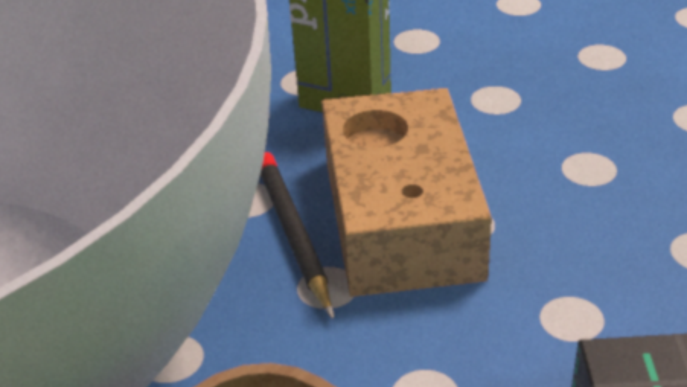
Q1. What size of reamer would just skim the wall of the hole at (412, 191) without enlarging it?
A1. 0.7 cm

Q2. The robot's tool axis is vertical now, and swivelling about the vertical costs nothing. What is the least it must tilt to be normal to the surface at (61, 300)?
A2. 88°

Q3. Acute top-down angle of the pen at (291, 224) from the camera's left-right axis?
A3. 73°

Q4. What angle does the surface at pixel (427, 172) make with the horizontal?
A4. 0°

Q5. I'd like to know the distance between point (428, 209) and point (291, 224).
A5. 5.3 cm

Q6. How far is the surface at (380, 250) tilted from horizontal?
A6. 90°

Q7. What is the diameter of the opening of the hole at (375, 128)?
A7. 2.3 cm

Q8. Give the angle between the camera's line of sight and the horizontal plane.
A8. 38°

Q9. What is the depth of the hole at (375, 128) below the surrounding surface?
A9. 0.8 cm

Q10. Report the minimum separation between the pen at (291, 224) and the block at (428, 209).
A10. 0.6 cm

